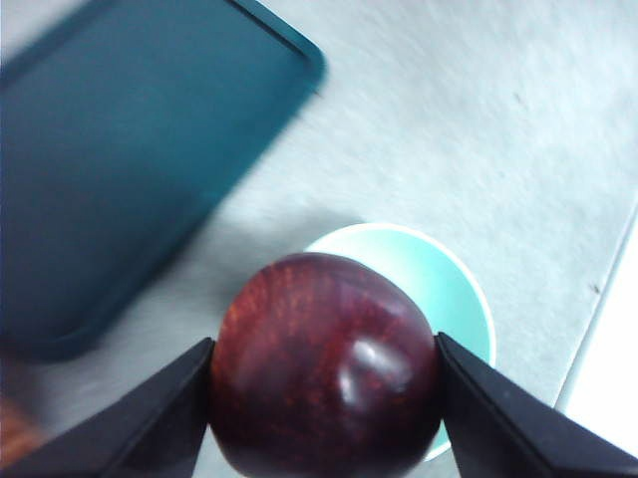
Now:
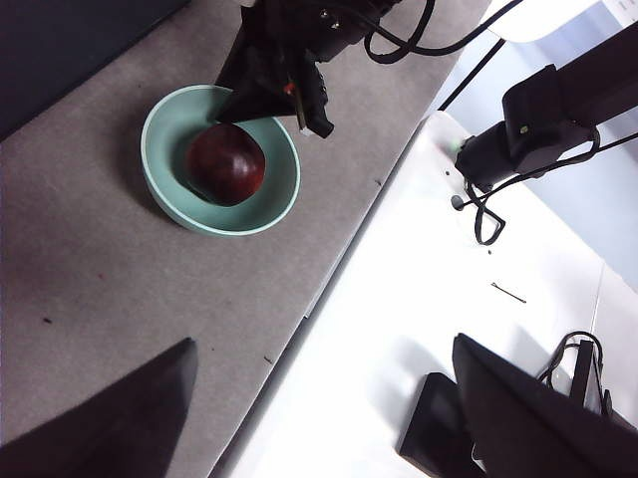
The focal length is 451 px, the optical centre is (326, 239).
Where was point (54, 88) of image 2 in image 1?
[167, 244]
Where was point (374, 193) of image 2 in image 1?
[590, 308]
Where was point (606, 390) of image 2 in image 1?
out of view
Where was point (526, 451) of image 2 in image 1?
on the gripper
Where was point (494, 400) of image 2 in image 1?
on the gripper
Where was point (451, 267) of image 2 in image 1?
out of view
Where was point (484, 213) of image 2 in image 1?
out of view
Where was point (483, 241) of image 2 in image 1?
out of view
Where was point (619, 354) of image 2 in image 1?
out of view
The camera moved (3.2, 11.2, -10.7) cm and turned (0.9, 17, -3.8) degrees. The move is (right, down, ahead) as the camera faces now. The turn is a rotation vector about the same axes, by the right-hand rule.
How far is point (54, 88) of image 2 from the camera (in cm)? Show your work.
Same point in image 1: (167, 244)
Lens distortion: small
With the camera's turn undone = (167, 244) rotated by (-0.9, -17, 3.8) degrees = (-7, 235)
Parallax in y = 235 − 88 = 147 px
Pixels from centre = 235 − 239 = -4 px
Depth = (focal length × move down − pixels from centre × move ahead) / parallax = (451 × 11.2 − (-4) × (-10.7)) / 147 = (5051.2 − 42.8) / 147 = 5008.4 / 147 = 34.1 cm
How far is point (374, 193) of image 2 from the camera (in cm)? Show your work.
Same point in image 1: (590, 308)
Lens distortion: small
With the camera's turn undone = (590, 308) rotated by (-0.9, -17, 3.8) degrees = (429, 318)
Parallax in y = 318 − 193 = 125 px
Pixels from centre = 318 − 239 = 79 px
Depth = (focal length × move down − pixels from centre × move ahead) / parallax = (451 × 11.2 − 79 × (-10.7)) / 125 = (5051.2 − (-845.3)) / 125 = 5896.5 / 125 = 47.2 cm
